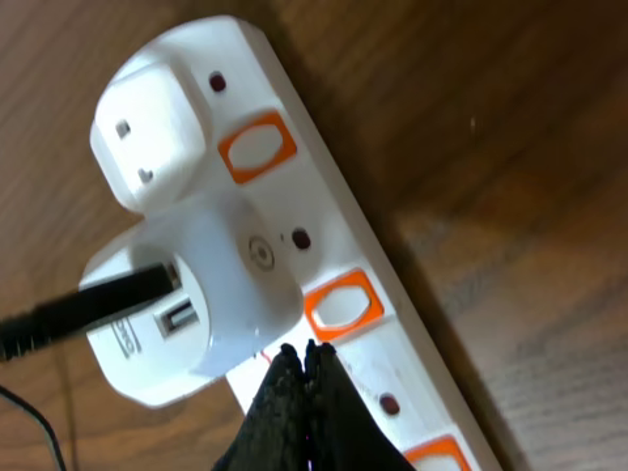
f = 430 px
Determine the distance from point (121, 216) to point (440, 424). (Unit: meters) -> 0.157 meters.
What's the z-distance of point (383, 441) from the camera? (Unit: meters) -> 0.061 meters.
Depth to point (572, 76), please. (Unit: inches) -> 4.5 inches.
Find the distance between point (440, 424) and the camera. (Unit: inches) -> 4.9 inches.
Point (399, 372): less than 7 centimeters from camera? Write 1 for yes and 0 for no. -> 0
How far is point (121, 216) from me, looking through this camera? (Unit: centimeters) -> 19.2 centimeters.
